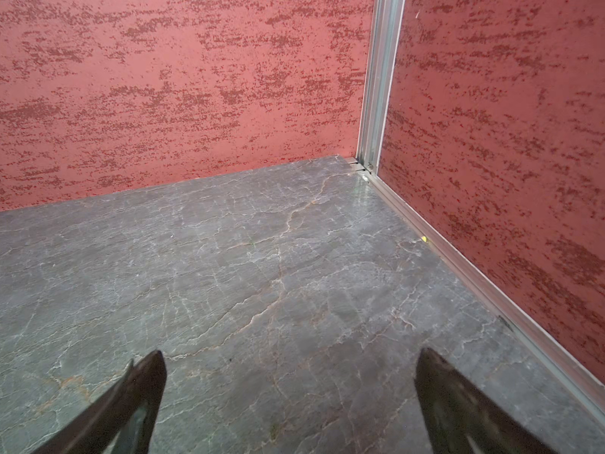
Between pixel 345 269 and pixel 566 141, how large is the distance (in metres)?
0.22

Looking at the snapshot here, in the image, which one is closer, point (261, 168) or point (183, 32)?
point (183, 32)

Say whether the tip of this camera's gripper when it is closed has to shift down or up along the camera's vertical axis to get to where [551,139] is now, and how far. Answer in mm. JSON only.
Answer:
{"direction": "up", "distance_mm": 122}

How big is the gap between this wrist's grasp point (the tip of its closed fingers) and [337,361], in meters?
0.13

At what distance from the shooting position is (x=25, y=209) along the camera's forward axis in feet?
1.20

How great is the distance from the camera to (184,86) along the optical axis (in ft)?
1.20

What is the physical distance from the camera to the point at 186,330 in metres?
0.22

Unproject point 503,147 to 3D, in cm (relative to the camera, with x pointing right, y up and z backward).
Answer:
(21.3, 7.9, -28.4)

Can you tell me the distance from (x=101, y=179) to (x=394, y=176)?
1.674 feet

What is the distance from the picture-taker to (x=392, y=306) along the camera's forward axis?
0.24 m

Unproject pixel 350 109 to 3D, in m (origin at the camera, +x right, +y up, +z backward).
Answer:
(0.087, 0.203, -0.472)

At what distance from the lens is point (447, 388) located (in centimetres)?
7.7

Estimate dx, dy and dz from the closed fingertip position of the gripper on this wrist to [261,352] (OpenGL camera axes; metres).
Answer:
(-0.027, -0.048, -0.114)

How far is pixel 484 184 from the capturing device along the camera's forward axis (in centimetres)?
31.3

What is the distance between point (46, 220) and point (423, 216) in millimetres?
571

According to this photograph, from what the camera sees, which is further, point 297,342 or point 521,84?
point 521,84

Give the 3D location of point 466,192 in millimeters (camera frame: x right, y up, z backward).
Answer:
(208, 42, -340)

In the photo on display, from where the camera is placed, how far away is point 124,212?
359 mm

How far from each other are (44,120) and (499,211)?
0.60 metres

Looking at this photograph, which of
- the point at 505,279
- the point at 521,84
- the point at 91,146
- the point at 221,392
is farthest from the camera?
the point at 91,146

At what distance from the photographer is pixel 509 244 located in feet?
0.98

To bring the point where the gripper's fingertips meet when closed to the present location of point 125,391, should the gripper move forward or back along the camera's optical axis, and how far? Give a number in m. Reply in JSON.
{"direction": "back", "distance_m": 0.022}

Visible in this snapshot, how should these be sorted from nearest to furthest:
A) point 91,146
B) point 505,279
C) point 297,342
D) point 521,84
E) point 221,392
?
1. point 221,392
2. point 297,342
3. point 521,84
4. point 505,279
5. point 91,146

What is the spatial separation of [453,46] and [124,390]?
0.42 meters

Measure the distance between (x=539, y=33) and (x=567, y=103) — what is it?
0.06 meters

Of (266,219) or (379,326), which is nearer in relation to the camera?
(379,326)

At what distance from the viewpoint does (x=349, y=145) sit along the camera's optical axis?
514mm
